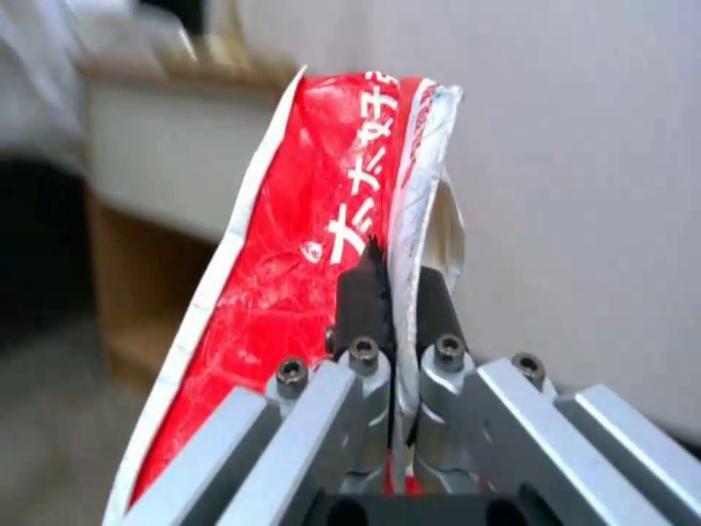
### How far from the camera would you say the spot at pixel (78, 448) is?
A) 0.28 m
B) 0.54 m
B

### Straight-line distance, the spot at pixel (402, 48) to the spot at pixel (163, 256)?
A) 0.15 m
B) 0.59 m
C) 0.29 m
B

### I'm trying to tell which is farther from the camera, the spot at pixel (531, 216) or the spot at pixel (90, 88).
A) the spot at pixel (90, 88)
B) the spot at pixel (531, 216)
B

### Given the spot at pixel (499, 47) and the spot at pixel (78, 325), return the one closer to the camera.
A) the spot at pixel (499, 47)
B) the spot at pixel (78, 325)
A

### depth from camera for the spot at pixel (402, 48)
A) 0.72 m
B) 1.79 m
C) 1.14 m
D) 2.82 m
A

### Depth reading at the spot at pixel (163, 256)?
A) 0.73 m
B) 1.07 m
A

